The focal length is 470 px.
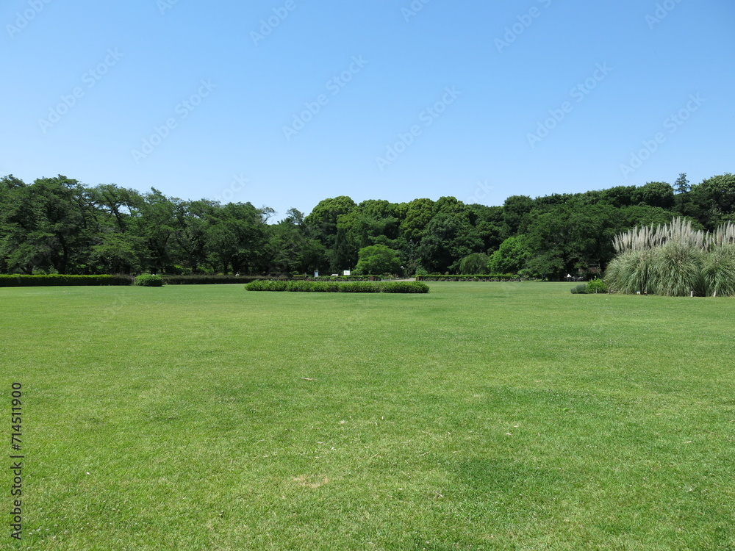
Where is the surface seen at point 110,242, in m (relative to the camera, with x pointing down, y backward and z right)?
(-3.30, -46.81, -25.33)

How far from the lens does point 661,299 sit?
2012cm

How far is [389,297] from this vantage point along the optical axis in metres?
24.4

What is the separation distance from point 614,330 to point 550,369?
5.16 m

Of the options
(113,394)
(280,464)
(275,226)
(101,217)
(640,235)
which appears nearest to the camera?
(280,464)

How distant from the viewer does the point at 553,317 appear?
1405 cm

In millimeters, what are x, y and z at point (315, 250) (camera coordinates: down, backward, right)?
(-3685, -71062, -7756)

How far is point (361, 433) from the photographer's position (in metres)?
4.43

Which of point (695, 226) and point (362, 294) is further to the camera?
point (695, 226)

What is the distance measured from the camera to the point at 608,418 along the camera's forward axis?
4.88 m

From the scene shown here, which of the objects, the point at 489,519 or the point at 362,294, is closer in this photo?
the point at 489,519

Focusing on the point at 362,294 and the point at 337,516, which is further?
the point at 362,294

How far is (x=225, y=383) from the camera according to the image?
20.8ft

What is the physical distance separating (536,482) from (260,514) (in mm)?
1969

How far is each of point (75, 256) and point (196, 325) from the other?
43732 mm

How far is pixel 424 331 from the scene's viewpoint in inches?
440

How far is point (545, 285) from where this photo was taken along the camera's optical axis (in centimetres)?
4119

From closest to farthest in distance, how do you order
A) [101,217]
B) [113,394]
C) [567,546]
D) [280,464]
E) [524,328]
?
[567,546], [280,464], [113,394], [524,328], [101,217]

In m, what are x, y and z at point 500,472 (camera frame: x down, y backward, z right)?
(1.51, -3.65, 1.03)

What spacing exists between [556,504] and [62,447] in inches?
158

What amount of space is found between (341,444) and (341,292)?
2564 centimetres

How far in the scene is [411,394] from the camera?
226 inches

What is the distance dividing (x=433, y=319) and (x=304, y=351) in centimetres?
611
